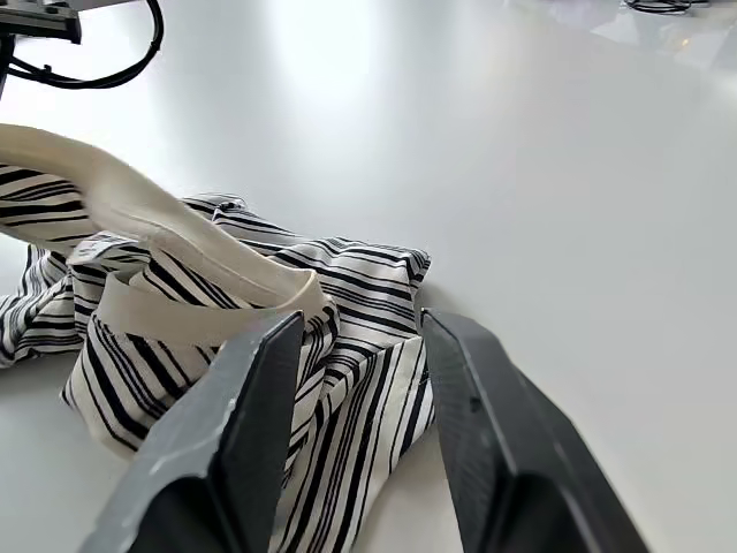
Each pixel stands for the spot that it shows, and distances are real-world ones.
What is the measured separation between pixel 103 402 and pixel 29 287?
11.3cm

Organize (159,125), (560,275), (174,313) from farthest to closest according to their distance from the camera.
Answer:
(159,125) > (560,275) > (174,313)

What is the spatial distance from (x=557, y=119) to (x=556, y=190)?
0.398 feet

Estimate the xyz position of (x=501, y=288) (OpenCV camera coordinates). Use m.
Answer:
(0.082, -0.006, 0.213)

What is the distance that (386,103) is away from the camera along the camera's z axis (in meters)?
0.37

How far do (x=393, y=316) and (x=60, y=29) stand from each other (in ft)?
0.74

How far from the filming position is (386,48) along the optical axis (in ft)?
1.54

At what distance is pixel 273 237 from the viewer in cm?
21.3

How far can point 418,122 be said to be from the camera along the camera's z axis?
340 millimetres

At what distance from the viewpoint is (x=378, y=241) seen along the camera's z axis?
239 millimetres

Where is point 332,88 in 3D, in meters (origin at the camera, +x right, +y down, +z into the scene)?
(-0.039, -0.238, 0.397)

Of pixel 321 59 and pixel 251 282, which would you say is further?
pixel 321 59

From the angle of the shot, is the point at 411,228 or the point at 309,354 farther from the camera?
the point at 411,228

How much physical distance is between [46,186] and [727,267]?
37.1 centimetres

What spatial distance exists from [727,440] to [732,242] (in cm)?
15.3

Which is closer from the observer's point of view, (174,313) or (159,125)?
(174,313)

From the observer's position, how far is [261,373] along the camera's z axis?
0.07 meters

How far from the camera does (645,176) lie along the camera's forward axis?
0.920ft

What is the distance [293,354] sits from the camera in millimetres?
92

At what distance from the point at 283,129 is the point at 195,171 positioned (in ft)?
0.31

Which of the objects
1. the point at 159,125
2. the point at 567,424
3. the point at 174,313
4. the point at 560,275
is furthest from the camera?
the point at 159,125

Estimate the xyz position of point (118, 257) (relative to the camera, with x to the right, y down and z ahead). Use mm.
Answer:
(-102, -17, 145)

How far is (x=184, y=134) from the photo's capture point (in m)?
0.34
